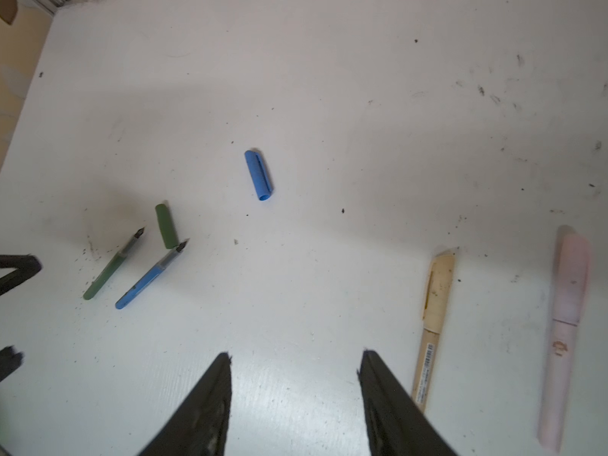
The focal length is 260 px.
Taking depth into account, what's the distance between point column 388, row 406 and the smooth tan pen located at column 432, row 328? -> 16.5 centimeters
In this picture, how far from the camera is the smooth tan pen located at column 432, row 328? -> 20.9 centimeters
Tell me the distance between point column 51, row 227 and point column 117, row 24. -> 34.6 centimeters
